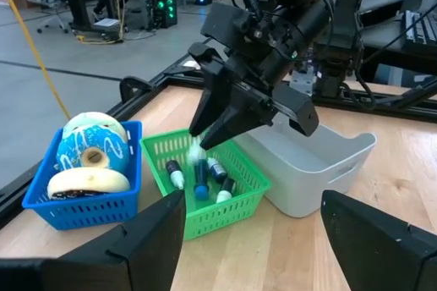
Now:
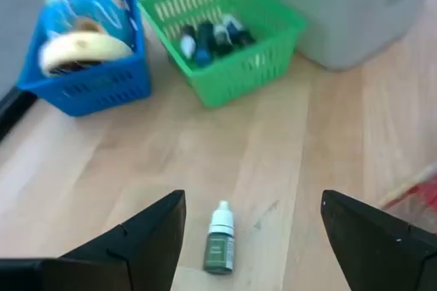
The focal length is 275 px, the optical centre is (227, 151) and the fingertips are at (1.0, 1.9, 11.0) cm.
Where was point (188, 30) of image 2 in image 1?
[175, 163]
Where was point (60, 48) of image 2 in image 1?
[70, 179]
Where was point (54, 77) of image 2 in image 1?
[57, 200]
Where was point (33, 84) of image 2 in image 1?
[36, 203]
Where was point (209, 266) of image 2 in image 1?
out of view
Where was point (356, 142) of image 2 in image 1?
[307, 287]
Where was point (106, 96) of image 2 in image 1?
[96, 217]
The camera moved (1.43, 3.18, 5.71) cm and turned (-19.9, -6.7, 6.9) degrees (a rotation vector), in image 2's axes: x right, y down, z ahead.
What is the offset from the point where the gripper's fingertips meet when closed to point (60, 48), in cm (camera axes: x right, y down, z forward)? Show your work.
Same point in image 1: (70, 179)
Lens distortion: small
Corrected for the turn = (70, 179) rotated by (19.9, 6.7, -6.9) degrees = (107, 100)
Shift in y = 100 - 48 = 52 px
Pixels from centre = 100 - 151 = -51 px
Depth = (focal length * move down - pixels from centre * move ahead) / shift = (275 * 3.18 - (-51) * 5.71) / 52 = (874.5 - (-291.21)) / 52 = 1165.71 / 52 = 22.4 cm
Right of the camera: about -13.9 cm
Down from the camera: about -8.5 cm
Offset = (right, down, depth) - fingertips = (-13.9, -8.5, 22.4) - (1.0, 1.9, 11.0) = (-14.9, -10.4, 11.4) cm
Is that point where the fingertips would close? no
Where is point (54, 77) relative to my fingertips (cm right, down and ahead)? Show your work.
Same point in image 1: (57, 200)
Lens distortion: small
Corrected for the turn = (57, 200) rotated by (19.9, 6.7, -6.9) degrees = (101, 121)
Shift in x = 101 - 54 = 47 px
Pixels from centre = 101 - 227 = -126 px
Depth = (focal length * move right - pixels from centre * move ahead) / shift = (275 * 1.43 - (-126) * 5.71) / 47 = (393.25 - (-719.46)) / 47 = 1112.71 / 47 = 23.7 cm
Right of the camera: about -15.2 cm
Down from the camera: about -6.5 cm
Offset = (right, down, depth) - fingertips = (-15.2, -6.5, 23.7) - (1.0, 1.9, 11.0) = (-16.2, -8.4, 12.7) cm
Is that point where the fingertips would close? no
